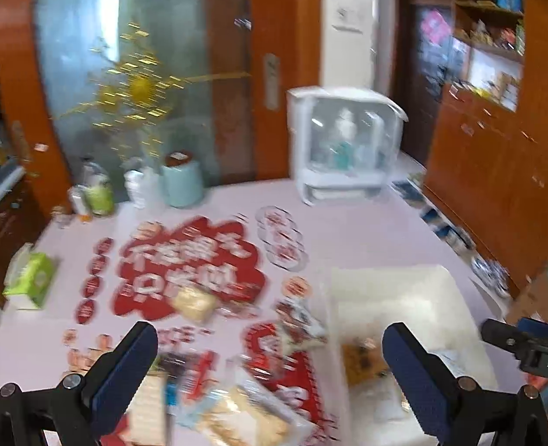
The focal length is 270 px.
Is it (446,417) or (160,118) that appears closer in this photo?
(446,417)

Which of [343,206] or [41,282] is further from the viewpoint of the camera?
[343,206]

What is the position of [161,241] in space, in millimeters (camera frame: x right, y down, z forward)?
(-271, 42, 609)

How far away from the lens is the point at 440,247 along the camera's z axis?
587mm

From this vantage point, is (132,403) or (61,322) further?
(61,322)

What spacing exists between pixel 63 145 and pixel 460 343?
109.1 centimetres

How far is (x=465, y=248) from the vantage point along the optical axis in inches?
61.49

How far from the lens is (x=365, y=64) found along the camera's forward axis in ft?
2.152

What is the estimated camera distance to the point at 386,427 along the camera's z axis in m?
0.281

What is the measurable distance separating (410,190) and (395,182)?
176mm

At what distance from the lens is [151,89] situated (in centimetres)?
60.6

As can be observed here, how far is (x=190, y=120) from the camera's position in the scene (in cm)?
70.8

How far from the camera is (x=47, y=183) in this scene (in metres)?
0.642

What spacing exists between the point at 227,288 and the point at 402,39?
337.7cm

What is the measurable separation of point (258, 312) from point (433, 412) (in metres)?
0.420

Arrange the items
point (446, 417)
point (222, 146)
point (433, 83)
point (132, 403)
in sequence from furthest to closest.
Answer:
1. point (433, 83)
2. point (222, 146)
3. point (132, 403)
4. point (446, 417)

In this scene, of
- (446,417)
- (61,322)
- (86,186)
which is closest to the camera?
(446,417)

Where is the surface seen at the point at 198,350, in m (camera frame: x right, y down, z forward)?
(-0.124, 0.208, 0.394)

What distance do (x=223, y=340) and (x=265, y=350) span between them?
0.239 feet

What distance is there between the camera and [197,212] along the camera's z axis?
70.1 centimetres

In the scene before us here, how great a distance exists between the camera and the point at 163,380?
32.5 centimetres

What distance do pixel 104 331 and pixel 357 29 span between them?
0.952 metres

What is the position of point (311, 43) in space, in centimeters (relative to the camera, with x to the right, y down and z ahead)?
(10.2, -47.9, 59.4)
